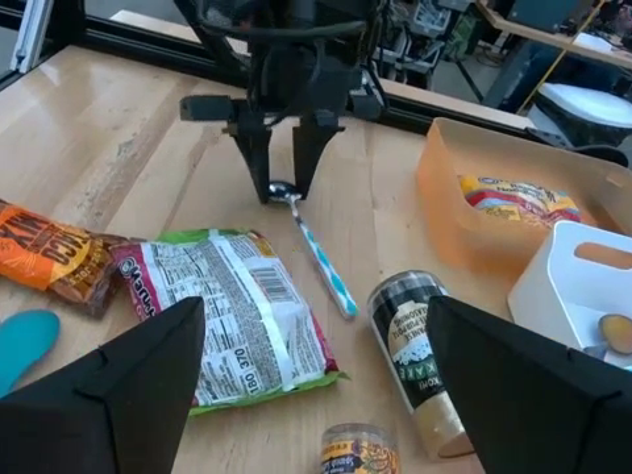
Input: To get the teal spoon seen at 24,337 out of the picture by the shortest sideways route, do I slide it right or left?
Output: Left.
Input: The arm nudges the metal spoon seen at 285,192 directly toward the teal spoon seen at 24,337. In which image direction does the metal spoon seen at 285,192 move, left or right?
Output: Left.
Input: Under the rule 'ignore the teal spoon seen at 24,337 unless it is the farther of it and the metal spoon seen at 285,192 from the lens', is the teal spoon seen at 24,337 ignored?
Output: Yes.
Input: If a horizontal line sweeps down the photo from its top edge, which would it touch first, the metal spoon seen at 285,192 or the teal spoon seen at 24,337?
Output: The metal spoon.
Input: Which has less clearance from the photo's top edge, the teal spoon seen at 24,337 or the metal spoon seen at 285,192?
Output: The metal spoon.
